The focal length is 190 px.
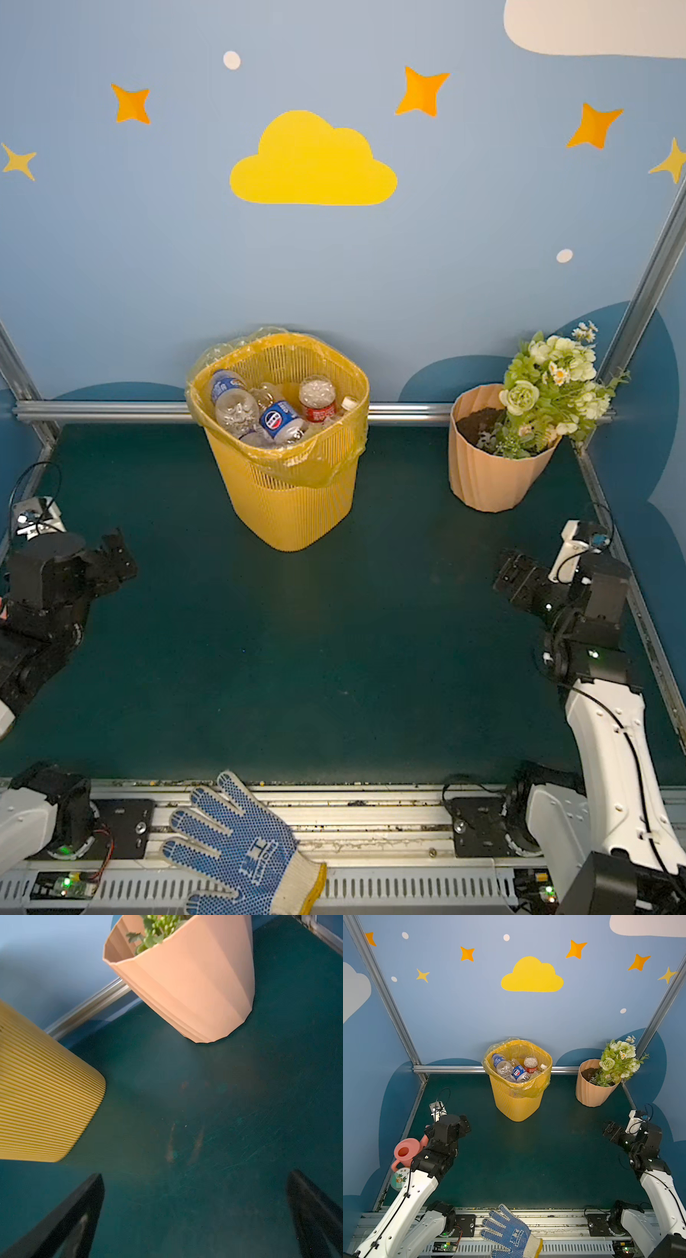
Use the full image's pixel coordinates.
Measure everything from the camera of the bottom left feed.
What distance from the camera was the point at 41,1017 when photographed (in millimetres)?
539

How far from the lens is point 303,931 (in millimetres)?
314

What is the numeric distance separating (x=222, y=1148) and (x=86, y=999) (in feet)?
1.461

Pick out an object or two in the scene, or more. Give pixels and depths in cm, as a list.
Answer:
- peach flower pot [188, 983]: 21.6 cm
- bin [16, 1108]: 32.1 cm

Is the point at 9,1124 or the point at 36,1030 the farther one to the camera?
the point at 36,1030

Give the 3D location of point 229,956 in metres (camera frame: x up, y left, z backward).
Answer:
(0.140, -0.067, -0.205)

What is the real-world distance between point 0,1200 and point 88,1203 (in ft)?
1.814

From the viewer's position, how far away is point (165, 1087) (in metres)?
0.349

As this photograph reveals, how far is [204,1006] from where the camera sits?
0.248 m

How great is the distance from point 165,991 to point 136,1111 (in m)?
0.213

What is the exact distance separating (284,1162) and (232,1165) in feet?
0.192

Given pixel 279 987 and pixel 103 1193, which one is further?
pixel 279 987

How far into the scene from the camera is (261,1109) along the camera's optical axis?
24.4 cm

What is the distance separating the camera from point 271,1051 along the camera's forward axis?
0.868ft

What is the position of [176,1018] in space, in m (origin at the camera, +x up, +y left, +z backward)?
(0.094, -0.008, -0.275)

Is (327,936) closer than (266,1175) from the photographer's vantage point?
No

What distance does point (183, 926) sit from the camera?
0.550 ft

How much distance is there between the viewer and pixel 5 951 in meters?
0.410
